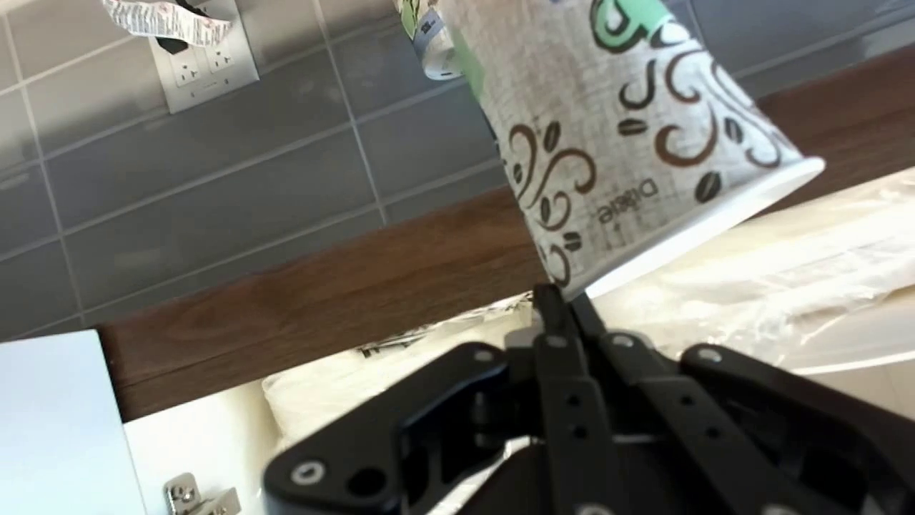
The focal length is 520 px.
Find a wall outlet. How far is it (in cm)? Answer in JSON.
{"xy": [215, 68], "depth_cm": 64.5}
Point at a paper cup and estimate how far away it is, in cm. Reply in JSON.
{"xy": [628, 129], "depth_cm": 12.7}
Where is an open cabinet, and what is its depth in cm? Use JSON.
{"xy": [205, 443], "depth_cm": 35.2}
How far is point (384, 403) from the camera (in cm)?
10.2
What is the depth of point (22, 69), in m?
0.69
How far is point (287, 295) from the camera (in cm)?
28.2
